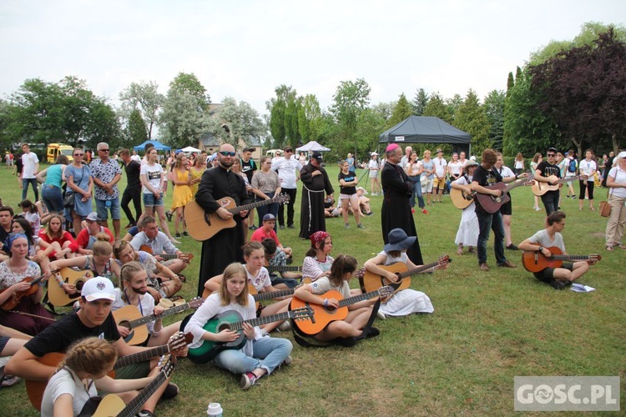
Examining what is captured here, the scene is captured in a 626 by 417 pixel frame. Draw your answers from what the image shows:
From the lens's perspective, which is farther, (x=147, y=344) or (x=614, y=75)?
(x=614, y=75)

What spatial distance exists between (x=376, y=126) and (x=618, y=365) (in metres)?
48.7

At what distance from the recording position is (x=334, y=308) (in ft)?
16.2

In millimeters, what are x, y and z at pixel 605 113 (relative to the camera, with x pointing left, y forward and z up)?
(-19291, 31359, 6247)

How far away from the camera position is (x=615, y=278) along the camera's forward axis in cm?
707

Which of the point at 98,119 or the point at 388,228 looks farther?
the point at 98,119

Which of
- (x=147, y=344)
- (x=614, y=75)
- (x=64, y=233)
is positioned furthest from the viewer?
(x=614, y=75)

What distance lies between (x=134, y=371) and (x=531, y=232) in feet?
31.0

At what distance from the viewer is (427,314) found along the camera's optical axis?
18.8ft

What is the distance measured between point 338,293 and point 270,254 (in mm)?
1882

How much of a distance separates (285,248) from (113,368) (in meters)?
5.27

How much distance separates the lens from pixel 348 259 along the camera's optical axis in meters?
5.02

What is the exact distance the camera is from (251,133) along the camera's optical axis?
71000mm

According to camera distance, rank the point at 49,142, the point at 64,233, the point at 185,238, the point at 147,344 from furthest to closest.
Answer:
1. the point at 49,142
2. the point at 185,238
3. the point at 64,233
4. the point at 147,344

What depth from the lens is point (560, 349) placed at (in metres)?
4.70

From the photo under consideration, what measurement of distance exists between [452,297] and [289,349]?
112 inches

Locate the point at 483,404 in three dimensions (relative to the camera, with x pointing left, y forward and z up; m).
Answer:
(-1.35, 3.76, -1.55)

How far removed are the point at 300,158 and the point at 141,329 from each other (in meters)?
28.8

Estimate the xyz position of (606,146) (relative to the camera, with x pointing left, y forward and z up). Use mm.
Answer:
(-23096, 37438, 4895)

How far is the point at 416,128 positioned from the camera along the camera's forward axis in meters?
20.9

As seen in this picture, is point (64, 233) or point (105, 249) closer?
point (105, 249)

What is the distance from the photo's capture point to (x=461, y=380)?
162 inches

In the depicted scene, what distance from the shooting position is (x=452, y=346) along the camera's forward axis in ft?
15.9
